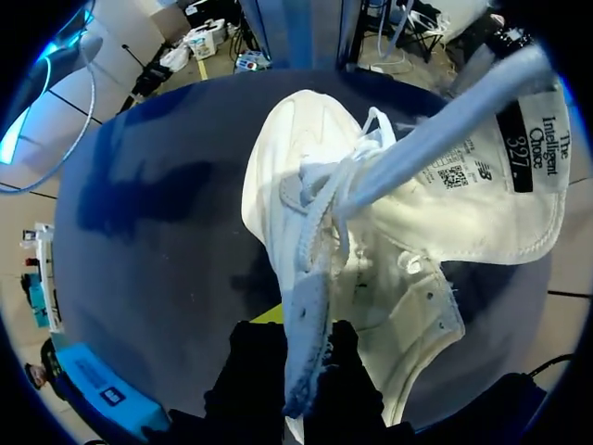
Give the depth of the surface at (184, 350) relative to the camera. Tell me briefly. Looking through the camera, the surface at (184, 350) is about 211 millimetres away.
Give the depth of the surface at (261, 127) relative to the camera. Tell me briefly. Looking through the camera, the surface at (261, 127) is about 232 millimetres away.
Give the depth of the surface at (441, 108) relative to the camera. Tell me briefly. Looking through the camera, the surface at (441, 108) is about 216 millimetres away.
